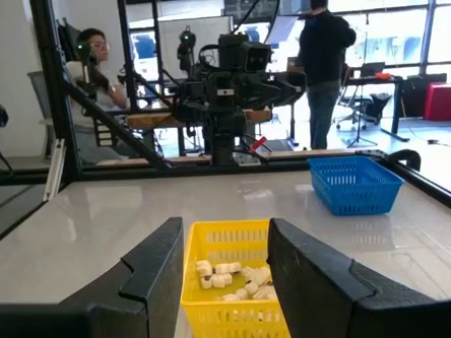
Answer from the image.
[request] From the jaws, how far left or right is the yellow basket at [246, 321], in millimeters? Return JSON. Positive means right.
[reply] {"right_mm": 29}
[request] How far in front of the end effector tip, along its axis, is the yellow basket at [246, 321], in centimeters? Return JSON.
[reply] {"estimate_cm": 14}
